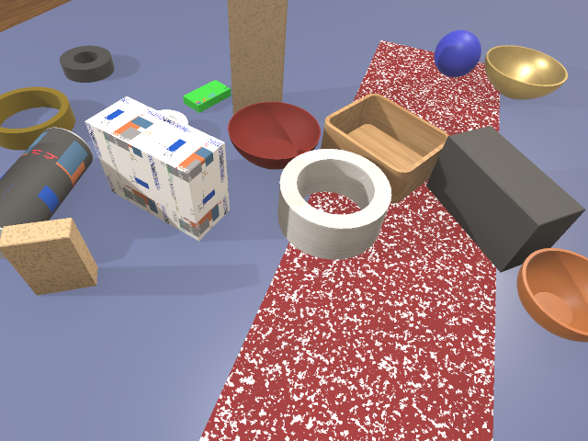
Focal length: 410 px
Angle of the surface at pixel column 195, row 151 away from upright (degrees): 90
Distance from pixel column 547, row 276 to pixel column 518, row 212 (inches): 3
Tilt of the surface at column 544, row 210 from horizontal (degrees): 0
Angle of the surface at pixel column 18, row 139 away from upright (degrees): 0
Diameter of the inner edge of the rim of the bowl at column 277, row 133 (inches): 4
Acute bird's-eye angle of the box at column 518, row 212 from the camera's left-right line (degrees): 67
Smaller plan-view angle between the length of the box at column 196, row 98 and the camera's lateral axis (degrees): 50
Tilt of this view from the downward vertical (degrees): 41
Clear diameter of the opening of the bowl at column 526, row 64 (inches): 4
